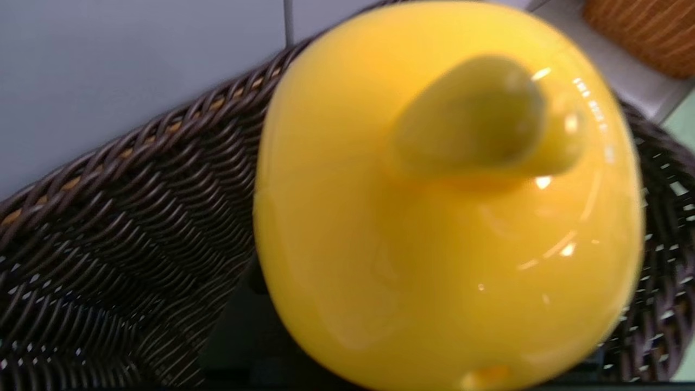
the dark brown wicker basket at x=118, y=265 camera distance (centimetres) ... 16
